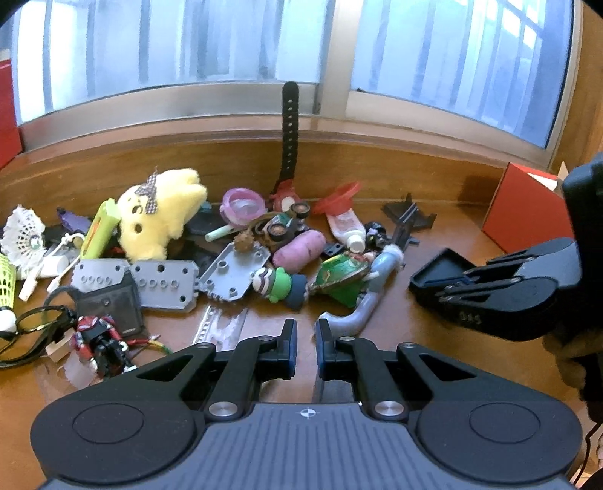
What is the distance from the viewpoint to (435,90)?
54.2 centimetres

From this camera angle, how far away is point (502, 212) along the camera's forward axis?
1.119 ft

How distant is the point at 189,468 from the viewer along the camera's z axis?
3.8 centimetres

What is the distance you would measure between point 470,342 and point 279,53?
0.55 meters

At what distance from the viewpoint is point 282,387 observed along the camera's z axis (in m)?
0.18

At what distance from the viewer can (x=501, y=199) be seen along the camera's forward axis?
33.9 cm

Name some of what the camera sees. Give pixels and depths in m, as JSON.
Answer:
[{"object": "tray", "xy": [437, 264], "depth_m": 0.289}, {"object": "yellow plush", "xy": [162, 215], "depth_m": 0.225}, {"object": "pink roll", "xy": [298, 251], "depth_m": 0.250}, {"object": "green toy", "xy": [341, 273], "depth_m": 0.218}, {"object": "grey curved tube", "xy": [371, 290], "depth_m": 0.232}, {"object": "red box", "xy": [528, 215], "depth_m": 0.300}]

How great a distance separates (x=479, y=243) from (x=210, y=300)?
1.177ft

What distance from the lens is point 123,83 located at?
375 millimetres

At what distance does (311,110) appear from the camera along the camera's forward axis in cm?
40.8

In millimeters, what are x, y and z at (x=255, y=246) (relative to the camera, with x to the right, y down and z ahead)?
(-48, -11, 259)

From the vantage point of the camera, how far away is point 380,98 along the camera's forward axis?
1.314 feet

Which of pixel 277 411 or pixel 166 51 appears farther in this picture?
pixel 166 51

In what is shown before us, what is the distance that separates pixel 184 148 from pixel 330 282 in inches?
8.92

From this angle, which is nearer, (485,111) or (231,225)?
(231,225)

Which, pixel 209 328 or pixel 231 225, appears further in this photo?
pixel 231 225

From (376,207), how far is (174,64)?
0.45m

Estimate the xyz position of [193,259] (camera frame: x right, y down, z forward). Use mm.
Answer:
(-106, 1, 249)
